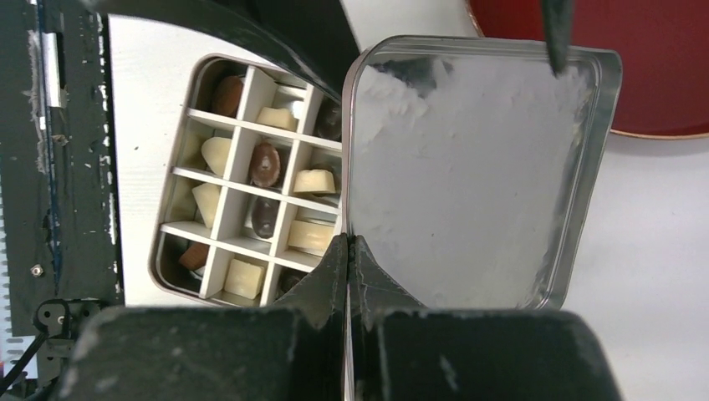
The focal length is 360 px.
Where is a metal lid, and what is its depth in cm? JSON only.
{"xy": [468, 175], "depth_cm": 17.7}
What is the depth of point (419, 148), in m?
0.15
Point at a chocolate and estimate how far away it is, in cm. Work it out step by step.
Position in the image: (313, 180)
Edge pixels: (295, 182), (334, 182)
Size in pixels = 334 - 295 = 39 px
Physical size ≈ 2.9 cm
Distance = focal length × physical size / size in pixels = 360 × 2.9 / 39 = 26.8 cm
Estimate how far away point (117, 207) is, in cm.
33.4
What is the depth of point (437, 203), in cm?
17.1
